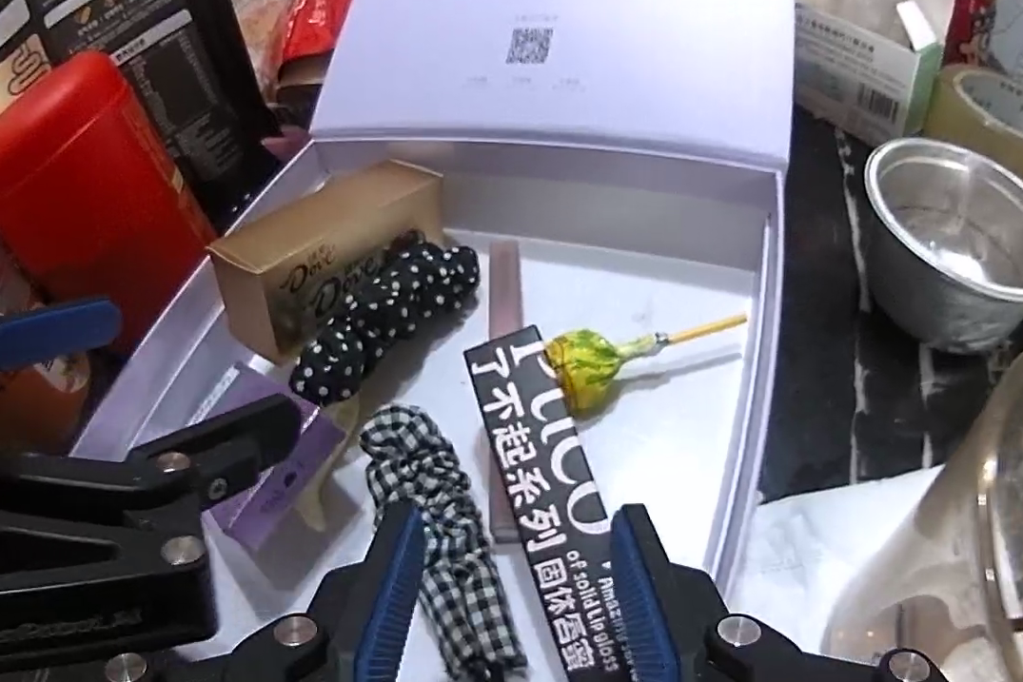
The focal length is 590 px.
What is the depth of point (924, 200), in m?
0.204
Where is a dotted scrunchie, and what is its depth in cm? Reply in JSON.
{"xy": [387, 314], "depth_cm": 20.5}
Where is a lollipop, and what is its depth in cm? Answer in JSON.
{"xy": [587, 361], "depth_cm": 18.9}
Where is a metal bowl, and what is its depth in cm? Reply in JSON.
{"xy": [963, 238], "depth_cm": 20.4}
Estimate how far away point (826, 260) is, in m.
0.232
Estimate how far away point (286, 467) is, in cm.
16.2
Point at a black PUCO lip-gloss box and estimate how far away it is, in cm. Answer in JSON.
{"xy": [549, 514], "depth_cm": 14.7}
